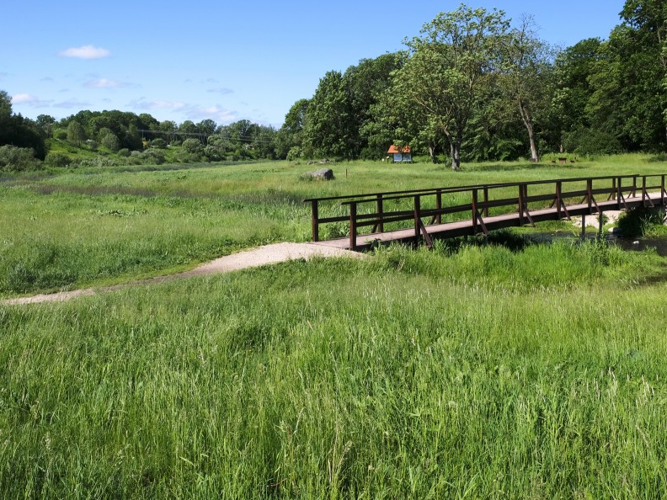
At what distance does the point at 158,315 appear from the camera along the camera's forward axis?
25.7ft

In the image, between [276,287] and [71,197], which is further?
[71,197]

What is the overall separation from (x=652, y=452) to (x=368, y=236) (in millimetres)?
13879

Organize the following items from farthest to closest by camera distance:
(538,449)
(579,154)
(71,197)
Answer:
(579,154)
(71,197)
(538,449)

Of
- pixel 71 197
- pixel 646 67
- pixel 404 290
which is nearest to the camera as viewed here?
pixel 404 290

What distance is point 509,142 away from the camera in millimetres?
66315

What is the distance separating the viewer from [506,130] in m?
68.2

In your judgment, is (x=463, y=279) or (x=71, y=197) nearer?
(x=463, y=279)

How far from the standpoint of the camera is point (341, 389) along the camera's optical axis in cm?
468

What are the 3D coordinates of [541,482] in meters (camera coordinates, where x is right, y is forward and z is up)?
(1.25, 3.28, -1.40)

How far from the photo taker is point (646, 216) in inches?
986

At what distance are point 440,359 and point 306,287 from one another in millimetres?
5764

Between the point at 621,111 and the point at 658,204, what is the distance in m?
37.7

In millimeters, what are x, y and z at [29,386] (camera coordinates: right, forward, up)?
(-2692, 4971, -1215)

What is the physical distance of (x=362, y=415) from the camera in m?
4.10

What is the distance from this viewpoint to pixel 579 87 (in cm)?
7473

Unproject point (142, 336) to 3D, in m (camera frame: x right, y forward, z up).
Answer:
(-2.34, 6.83, -1.06)

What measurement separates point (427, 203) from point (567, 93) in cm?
3963

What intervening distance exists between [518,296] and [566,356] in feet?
13.3

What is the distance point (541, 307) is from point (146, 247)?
1151cm

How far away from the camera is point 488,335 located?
641 cm

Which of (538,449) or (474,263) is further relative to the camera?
(474,263)

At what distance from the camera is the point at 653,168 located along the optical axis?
4319 cm
